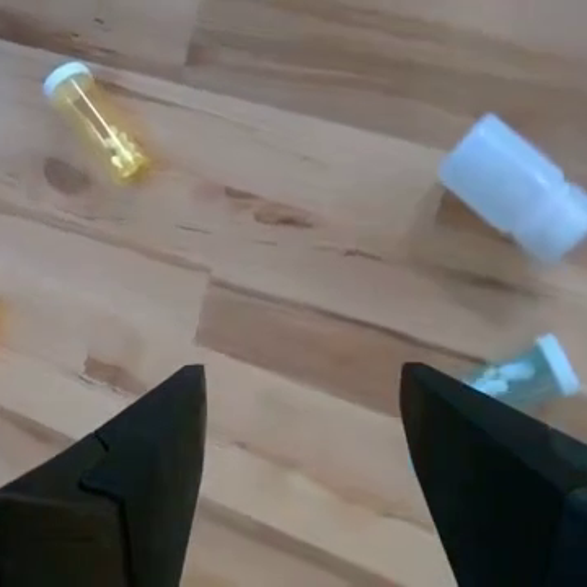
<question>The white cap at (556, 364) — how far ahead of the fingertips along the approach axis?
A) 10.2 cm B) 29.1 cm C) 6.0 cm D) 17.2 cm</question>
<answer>A</answer>
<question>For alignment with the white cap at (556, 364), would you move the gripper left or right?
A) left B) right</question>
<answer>B</answer>
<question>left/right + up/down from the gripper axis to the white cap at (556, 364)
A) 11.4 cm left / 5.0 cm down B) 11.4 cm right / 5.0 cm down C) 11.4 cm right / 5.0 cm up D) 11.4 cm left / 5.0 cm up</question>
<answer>B</answer>
